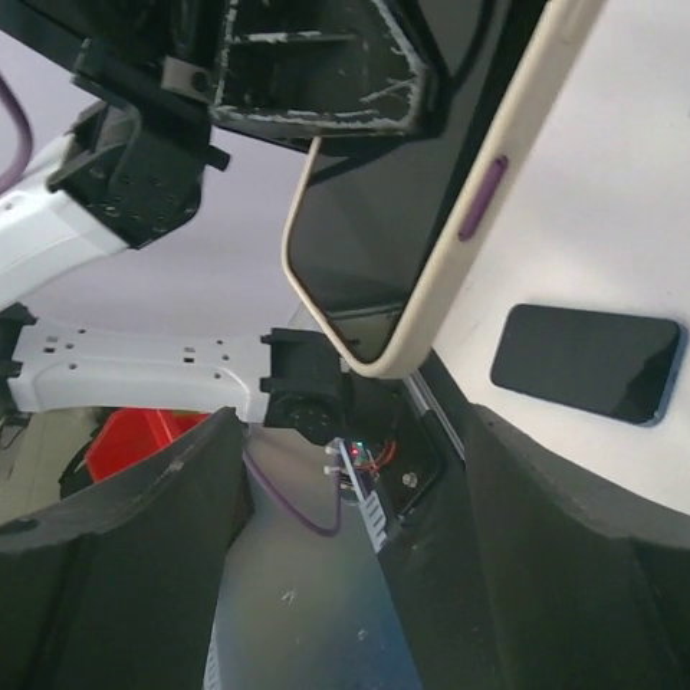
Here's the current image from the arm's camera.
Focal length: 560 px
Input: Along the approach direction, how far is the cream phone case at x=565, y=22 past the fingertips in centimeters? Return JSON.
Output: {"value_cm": 2.8}
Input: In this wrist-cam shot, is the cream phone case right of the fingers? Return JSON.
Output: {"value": true}
